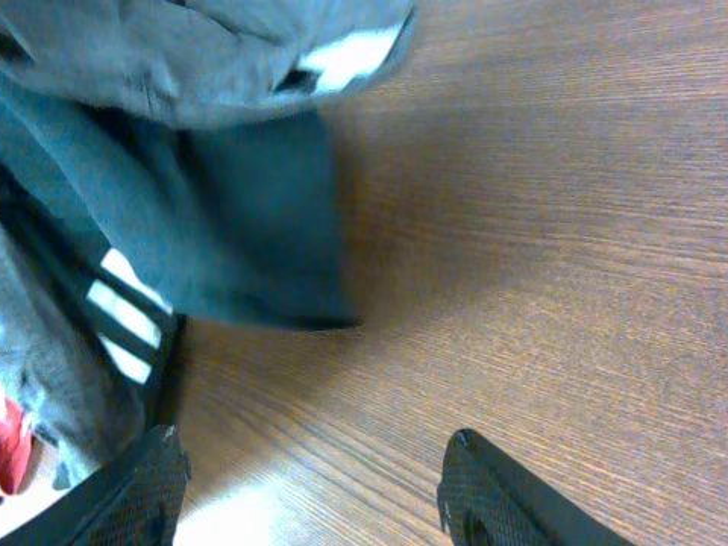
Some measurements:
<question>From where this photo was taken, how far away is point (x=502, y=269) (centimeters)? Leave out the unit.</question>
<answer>30.8</answer>
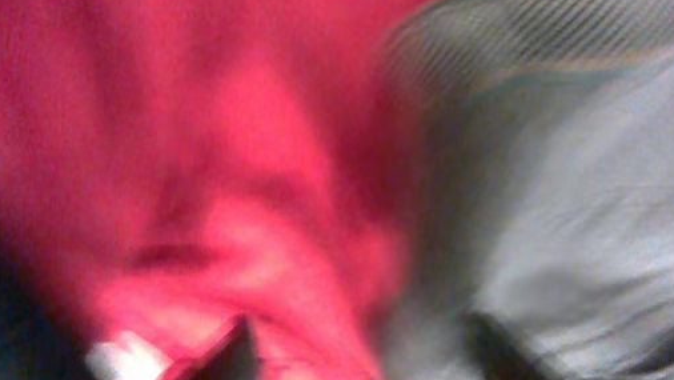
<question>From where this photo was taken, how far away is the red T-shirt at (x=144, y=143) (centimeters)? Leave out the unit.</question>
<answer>9.8</answer>
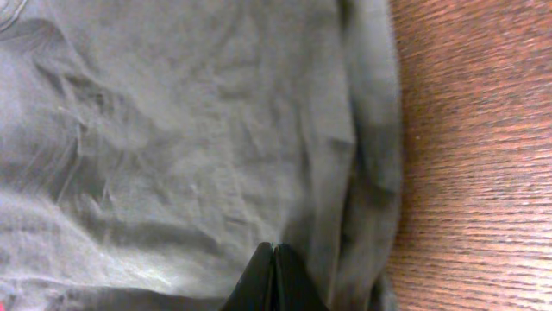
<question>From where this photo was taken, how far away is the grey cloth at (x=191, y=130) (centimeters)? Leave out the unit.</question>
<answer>12.4</answer>
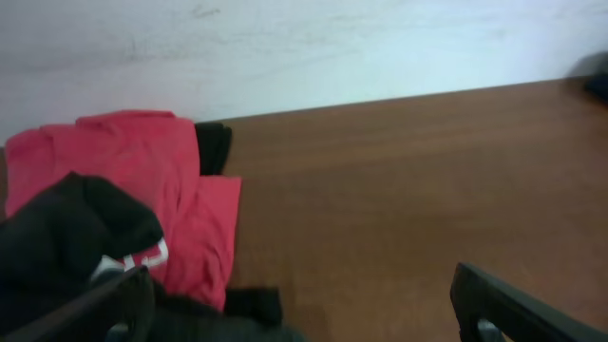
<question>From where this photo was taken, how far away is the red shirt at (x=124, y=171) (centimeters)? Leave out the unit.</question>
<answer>41.3</answer>
